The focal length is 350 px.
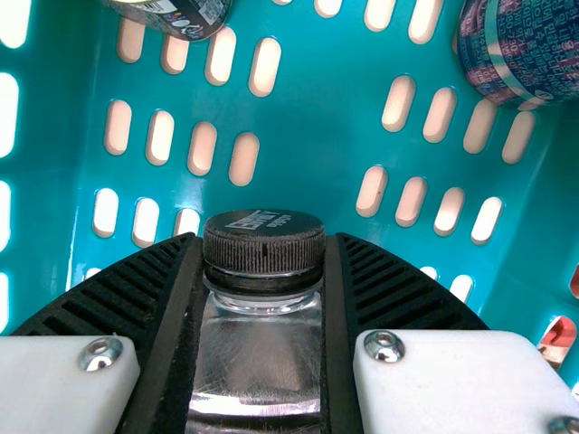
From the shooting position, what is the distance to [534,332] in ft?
0.45

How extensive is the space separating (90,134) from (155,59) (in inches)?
1.60

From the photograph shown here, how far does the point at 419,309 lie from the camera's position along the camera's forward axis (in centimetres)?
8.5

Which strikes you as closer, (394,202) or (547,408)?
(547,408)

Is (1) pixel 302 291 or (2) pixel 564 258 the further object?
(2) pixel 564 258

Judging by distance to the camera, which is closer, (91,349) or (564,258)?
(91,349)

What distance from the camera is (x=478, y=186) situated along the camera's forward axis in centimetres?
15.0

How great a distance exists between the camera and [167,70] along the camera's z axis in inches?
5.46

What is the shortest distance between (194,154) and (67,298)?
0.08 metres

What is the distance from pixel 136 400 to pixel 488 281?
0.502 feet

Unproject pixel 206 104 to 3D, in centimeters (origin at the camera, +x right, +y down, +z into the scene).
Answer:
(-3.3, -4.3, 14.2)

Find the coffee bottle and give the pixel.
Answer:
[258,357]

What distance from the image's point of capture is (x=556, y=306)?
130mm

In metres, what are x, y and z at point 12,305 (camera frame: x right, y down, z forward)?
(-0.106, 0.036, 0.134)

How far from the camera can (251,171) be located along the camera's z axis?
148 mm

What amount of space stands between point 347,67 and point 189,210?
8.8 cm

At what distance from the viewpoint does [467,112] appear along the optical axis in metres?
0.14

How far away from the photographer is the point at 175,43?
0.14m
